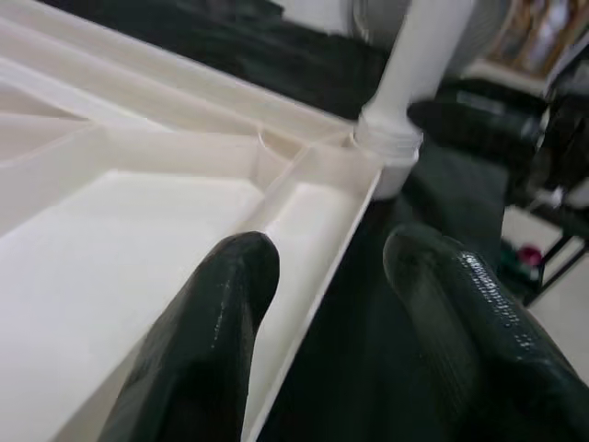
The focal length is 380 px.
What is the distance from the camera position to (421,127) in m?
0.249

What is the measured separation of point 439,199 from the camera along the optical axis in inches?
11.94

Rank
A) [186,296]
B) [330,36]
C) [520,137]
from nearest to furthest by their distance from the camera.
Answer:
[186,296] → [520,137] → [330,36]

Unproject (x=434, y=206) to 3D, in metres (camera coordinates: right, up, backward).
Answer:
(0.107, 0.011, -0.294)

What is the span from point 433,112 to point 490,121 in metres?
0.034

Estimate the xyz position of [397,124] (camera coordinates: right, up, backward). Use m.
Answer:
(0.068, 0.067, -0.259)

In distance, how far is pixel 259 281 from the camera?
0.085 meters

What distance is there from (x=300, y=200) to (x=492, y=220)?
16.5 centimetres

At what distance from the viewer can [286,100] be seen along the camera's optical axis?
273mm

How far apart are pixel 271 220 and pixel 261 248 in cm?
12.5

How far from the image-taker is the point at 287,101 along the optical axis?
0.274m

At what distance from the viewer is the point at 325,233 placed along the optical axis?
217mm

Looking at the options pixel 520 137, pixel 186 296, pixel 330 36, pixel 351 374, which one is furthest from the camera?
pixel 330 36

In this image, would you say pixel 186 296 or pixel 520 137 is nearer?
pixel 186 296

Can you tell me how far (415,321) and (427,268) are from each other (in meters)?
0.013

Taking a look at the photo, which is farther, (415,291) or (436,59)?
(436,59)

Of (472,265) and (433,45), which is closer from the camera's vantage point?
(472,265)

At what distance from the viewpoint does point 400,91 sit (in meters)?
0.253

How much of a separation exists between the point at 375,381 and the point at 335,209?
0.113 metres

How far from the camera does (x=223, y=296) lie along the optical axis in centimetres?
6.6

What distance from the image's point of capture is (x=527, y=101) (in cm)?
21.5

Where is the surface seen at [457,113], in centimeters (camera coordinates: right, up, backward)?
(9.7, 6.6, -22.6)

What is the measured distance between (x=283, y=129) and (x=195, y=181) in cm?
8.1
